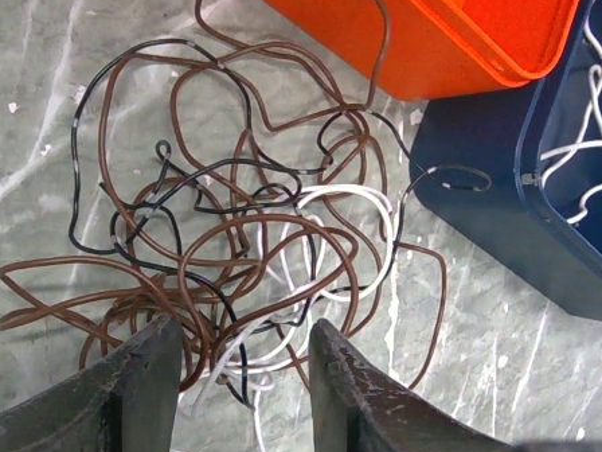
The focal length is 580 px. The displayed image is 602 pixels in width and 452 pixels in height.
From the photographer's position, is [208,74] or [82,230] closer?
[82,230]

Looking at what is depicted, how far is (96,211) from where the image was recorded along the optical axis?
178 mm

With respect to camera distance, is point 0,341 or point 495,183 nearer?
point 0,341

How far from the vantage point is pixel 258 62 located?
210 mm

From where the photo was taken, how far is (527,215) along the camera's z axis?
229 millimetres

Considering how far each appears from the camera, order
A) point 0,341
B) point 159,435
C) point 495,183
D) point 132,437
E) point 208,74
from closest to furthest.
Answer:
point 132,437 < point 159,435 < point 0,341 < point 208,74 < point 495,183

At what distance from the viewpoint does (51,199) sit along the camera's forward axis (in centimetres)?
17.0

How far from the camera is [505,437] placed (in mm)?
320

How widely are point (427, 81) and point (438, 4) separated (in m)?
0.05

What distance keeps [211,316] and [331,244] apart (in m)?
0.06

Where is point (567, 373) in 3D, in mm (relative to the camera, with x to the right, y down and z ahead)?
(160, 89, 352)

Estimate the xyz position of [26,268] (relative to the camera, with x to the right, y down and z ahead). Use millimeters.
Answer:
(-81, 13, 166)

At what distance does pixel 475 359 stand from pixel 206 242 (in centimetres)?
16.7

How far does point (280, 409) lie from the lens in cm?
22.6

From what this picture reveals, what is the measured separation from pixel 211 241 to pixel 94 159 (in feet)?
0.16

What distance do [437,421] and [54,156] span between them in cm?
13.6

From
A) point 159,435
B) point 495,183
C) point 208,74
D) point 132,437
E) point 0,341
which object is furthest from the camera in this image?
point 495,183

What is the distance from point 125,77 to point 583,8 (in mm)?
167

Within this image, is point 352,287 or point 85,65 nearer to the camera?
point 85,65

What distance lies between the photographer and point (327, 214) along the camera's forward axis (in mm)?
233

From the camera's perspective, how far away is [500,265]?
30.4 cm

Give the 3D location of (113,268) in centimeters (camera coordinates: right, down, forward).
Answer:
(-6.0, 1.4, 18.3)

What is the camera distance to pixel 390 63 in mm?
223
